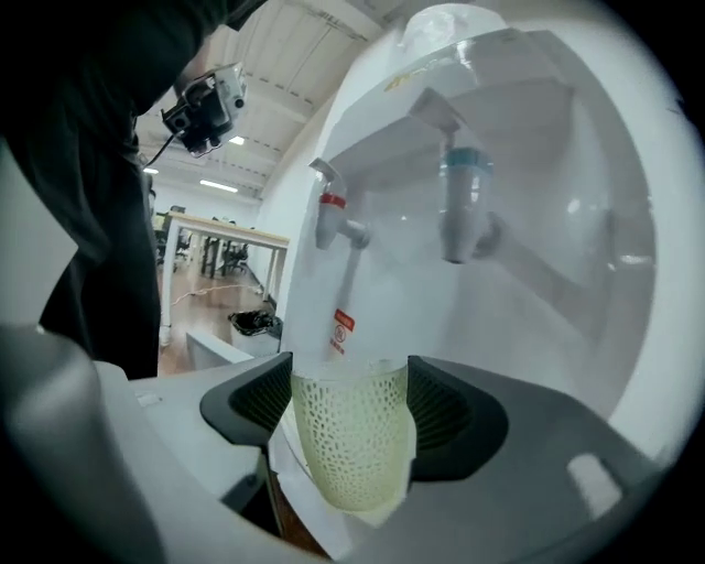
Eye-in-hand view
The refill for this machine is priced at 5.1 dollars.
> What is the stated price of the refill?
The stated price of the refill is 5.1 dollars.
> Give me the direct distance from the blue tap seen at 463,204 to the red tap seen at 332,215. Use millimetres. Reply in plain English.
Roughly 106 mm in a straight line.
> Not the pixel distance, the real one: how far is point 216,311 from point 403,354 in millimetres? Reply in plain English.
Straight line: 2030 mm.
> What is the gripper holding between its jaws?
A translucent, pale yellow-green patterned cup
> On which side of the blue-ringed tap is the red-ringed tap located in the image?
On its left side
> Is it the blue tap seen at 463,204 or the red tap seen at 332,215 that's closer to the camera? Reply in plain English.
Looks like the blue tap.
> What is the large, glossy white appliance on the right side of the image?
A water dispenser
